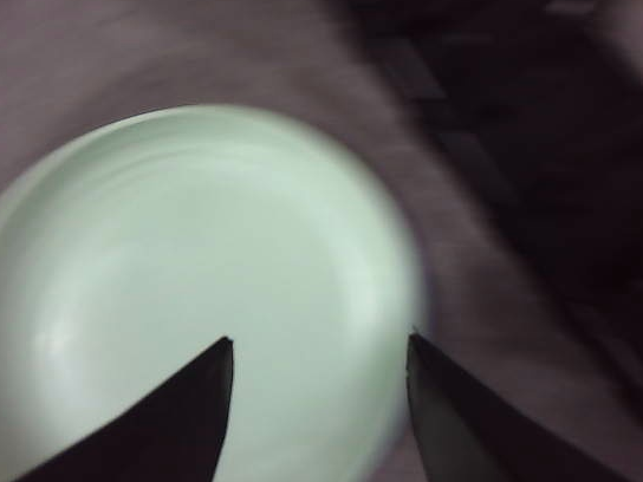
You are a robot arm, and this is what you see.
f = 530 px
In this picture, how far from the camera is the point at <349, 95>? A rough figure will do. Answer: ~30 cm.
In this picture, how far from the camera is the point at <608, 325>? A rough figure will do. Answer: ~27 cm.
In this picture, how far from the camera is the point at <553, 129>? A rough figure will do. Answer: ~28 cm.
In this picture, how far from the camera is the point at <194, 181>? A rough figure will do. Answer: ~27 cm.
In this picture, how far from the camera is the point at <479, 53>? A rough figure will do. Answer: ~28 cm.
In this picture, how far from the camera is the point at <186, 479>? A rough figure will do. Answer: ~9 cm.
